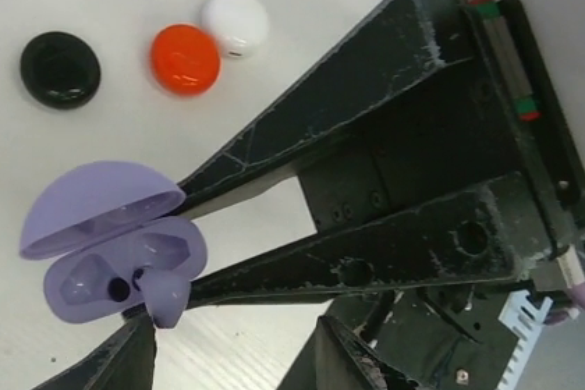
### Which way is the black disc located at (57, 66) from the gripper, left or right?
left

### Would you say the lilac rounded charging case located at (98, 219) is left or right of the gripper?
left

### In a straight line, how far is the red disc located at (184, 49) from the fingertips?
26.6cm

